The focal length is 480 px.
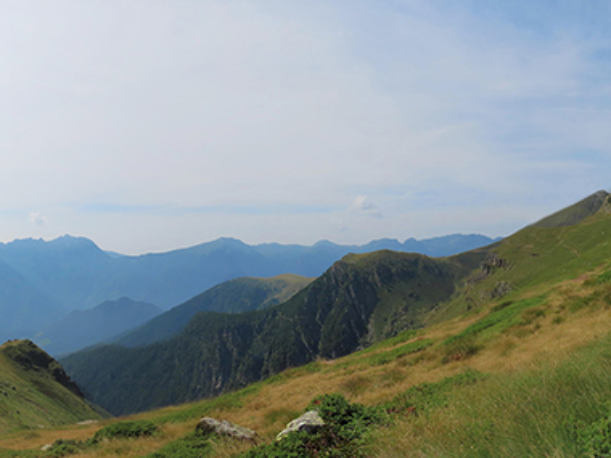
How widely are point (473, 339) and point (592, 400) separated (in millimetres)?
17561

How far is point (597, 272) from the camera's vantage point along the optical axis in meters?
33.3

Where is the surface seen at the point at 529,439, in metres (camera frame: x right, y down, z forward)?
(2.49, 2.29, 5.03)

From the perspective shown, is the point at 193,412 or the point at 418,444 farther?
the point at 193,412

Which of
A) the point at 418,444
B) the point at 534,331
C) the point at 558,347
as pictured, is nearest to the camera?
the point at 418,444

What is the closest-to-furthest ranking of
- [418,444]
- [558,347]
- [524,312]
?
[418,444], [558,347], [524,312]

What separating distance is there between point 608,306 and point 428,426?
14963mm

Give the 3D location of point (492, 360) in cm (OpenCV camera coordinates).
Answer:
(682, 468, 1653)

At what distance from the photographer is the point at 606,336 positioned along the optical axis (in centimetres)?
963

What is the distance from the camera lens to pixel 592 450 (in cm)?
436

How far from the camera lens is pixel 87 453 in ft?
66.0

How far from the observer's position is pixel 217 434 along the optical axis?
45.7 feet

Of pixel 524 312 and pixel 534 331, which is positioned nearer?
pixel 534 331

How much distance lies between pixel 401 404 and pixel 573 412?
7672mm

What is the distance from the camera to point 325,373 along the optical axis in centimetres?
3073

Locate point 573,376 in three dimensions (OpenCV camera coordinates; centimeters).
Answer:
(397, 216, 670)

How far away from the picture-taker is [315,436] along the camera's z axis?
8215 mm

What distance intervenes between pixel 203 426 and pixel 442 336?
19.4 meters

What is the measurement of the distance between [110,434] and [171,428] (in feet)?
8.72

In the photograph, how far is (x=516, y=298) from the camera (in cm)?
3682

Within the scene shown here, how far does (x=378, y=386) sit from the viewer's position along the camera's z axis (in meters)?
18.9

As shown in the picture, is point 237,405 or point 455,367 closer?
point 455,367

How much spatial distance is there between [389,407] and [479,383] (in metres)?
2.46
